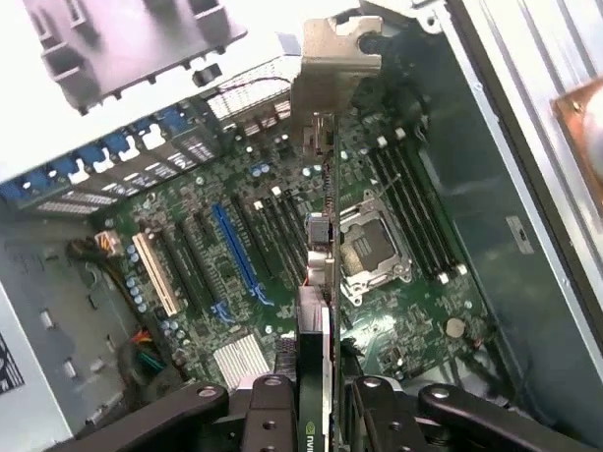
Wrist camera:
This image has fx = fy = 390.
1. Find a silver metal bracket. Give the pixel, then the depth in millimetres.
<330, 61>, 113mm
